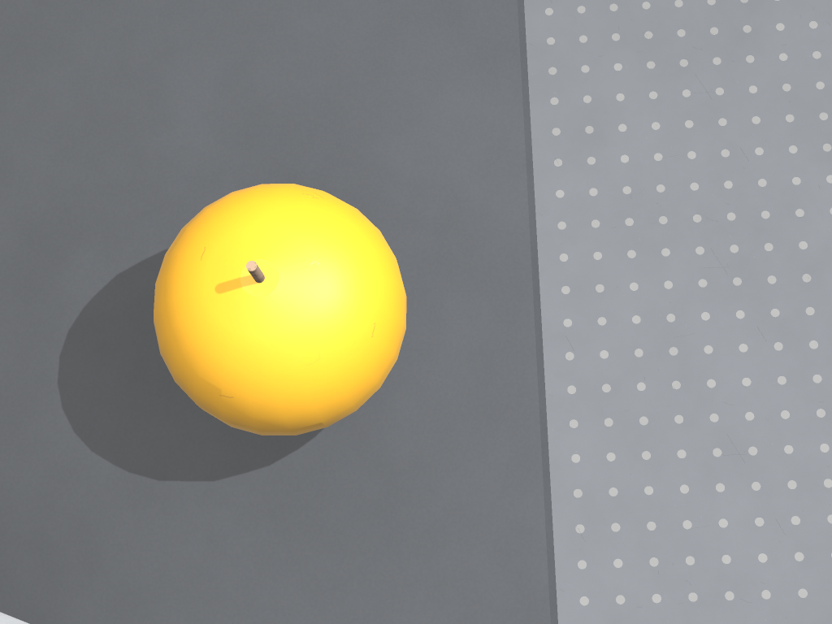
Operator: Depth-wise, which is further back, point x=190, y=273 or point x=593, y=616?
Robot: point x=593, y=616
Operator: Find the depth of point x=30, y=528. I need it in centimetres.
Robot: 38.2
Operator: What's the camera depth reading for point x=543, y=197 (centimetres)?
Robot: 126.8
Operator: Give me the range from the camera to point x=257, y=367. I need it in centimetres.
Robot: 33.2
Operator: Camera distance of point x=403, y=267 (centimetres)?
Robot: 39.2
Operator: depth of point x=294, y=260
I need it in centimetres.
Robot: 33.3
Operator: How far do you reckon point x=30, y=528 is from point x=190, y=273 (centimetres)?
Robot: 9.6
